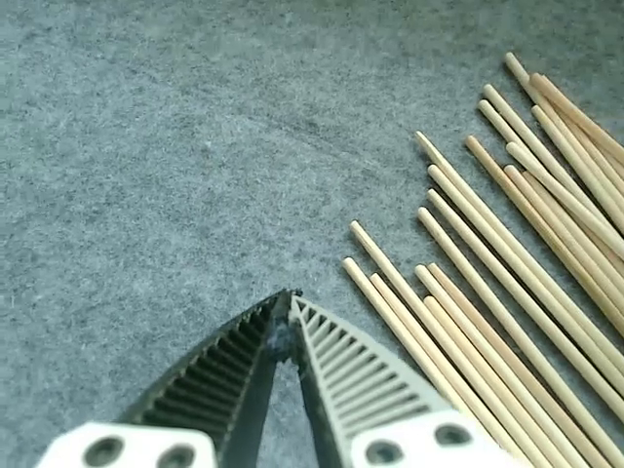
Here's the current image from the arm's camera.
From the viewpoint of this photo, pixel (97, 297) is 8.0 in away.
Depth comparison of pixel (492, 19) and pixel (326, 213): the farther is pixel (492, 19).
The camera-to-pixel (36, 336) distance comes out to 7.7 in.
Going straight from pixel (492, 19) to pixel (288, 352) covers 10.3 in.
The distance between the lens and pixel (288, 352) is 4.5 in.
